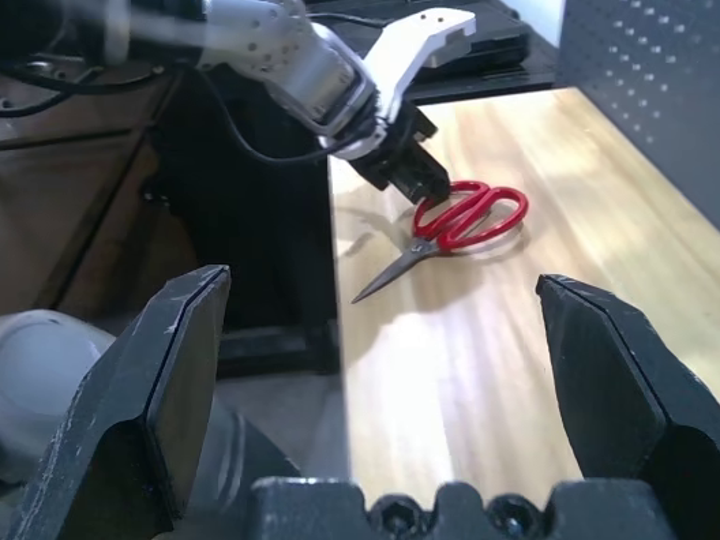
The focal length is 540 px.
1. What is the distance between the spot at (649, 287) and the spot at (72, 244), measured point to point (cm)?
A straight line from the spot at (649, 287) to the spot at (72, 244) would be 159.6 cm long.
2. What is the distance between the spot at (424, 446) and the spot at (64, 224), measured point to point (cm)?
A straight line from the spot at (424, 446) to the spot at (64, 224) would be 171.3 cm long.
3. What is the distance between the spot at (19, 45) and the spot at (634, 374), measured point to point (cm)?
A straight line from the spot at (19, 45) to the spot at (634, 374) would be 29.9 cm long.
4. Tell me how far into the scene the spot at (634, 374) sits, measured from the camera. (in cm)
The estimated depth of the spot at (634, 374) from the camera is 9.0 cm.
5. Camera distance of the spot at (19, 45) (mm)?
The camera is separated from the spot at (19, 45) by 257 mm.
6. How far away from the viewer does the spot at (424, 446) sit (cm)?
The spot at (424, 446) appears at a camera distance of 28.3 cm.
